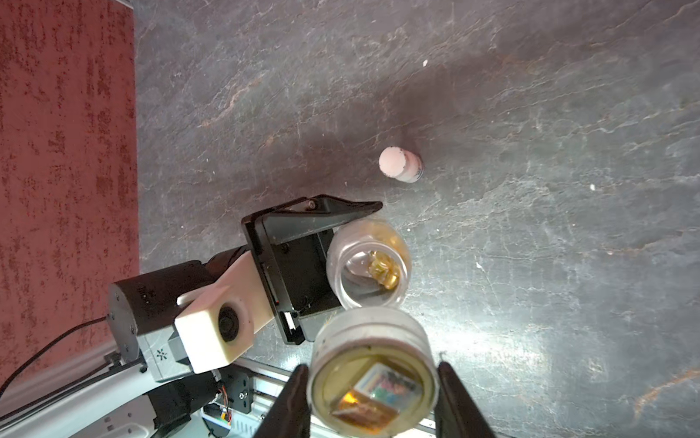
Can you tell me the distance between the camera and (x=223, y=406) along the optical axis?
1.853 feet

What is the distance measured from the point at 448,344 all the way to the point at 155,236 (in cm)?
62.9

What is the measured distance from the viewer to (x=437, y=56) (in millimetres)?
361

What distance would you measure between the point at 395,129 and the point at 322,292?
0.241 meters

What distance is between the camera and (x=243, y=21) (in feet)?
1.704

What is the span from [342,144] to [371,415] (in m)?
0.382

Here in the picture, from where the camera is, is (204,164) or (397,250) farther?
(204,164)

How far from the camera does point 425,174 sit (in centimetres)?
37.4

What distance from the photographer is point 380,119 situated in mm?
401

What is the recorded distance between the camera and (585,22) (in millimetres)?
286

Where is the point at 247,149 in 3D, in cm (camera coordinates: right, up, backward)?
(-17.6, 11.4, -52.3)

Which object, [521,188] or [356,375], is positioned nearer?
[356,375]

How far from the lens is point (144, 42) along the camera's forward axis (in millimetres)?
662

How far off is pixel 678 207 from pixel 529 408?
246 mm

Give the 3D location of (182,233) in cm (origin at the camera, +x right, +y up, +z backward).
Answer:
(-33.8, -2.7, -61.9)

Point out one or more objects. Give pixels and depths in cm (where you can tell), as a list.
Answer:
- small pinkish vial [400,165]: 31.4 cm
- clear cap [371,396]
- grey table [588,96]: 28.8 cm

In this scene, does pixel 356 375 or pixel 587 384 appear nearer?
pixel 356 375

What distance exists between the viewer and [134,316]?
215mm
